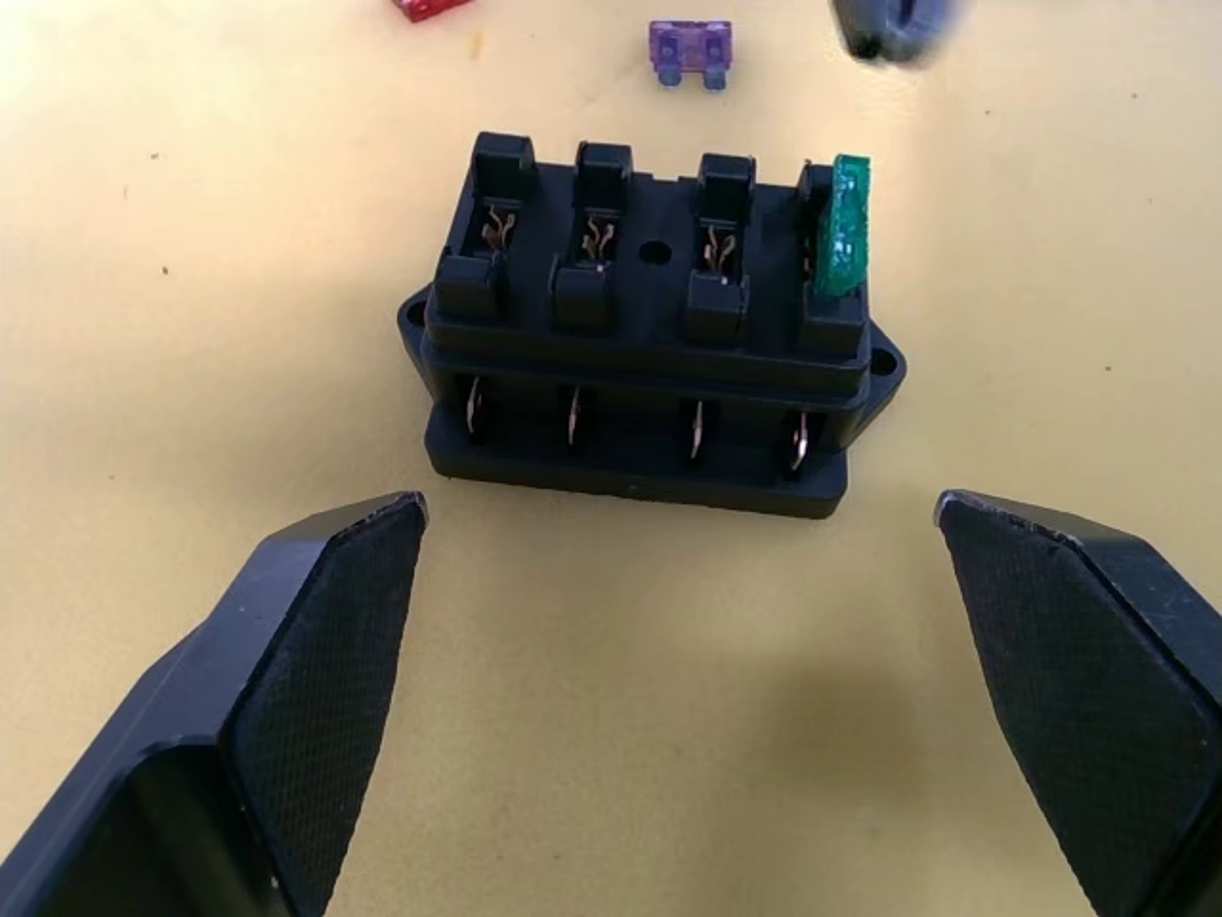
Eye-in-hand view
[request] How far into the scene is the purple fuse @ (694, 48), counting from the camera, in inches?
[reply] 6.3 inches
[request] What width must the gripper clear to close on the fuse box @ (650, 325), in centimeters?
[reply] 4.8 centimeters
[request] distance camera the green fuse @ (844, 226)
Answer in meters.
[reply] 0.095 meters
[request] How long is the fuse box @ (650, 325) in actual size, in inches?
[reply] 3.1 inches
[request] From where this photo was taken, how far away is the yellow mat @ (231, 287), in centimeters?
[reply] 13.4 centimeters
